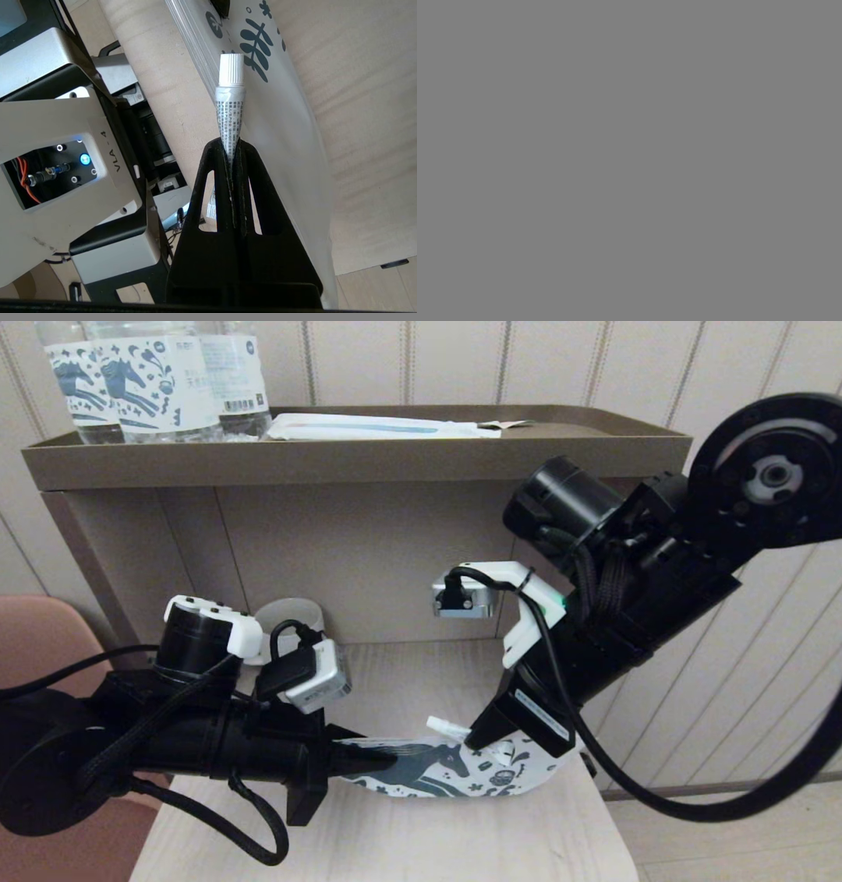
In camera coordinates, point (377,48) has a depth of 21.6 cm.
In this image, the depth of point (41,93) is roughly 41.6 cm.
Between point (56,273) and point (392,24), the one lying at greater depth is point (56,273).
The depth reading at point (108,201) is 35.7 cm.
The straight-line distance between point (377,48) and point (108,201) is 32.7 cm.
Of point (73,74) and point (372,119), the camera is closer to point (372,119).
